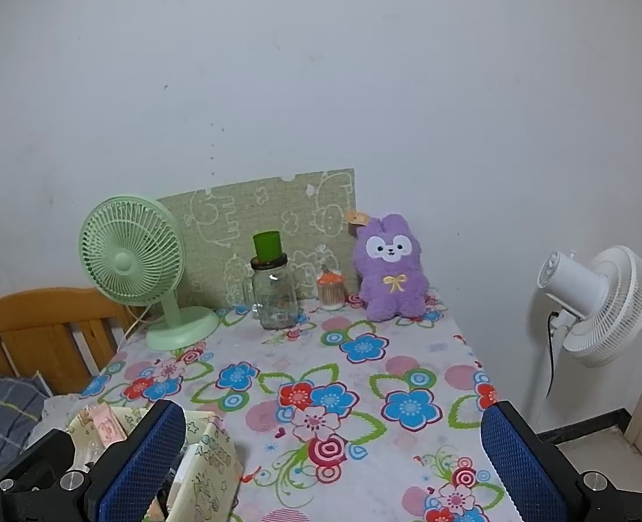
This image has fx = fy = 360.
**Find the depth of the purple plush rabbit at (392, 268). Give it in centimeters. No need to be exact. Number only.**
68

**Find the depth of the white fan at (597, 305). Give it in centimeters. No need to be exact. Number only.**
61

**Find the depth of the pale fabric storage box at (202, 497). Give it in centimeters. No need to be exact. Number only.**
26

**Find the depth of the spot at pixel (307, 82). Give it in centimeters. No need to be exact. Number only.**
70

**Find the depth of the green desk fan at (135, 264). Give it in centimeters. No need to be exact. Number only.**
58

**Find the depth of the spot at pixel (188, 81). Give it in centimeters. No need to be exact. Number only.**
69

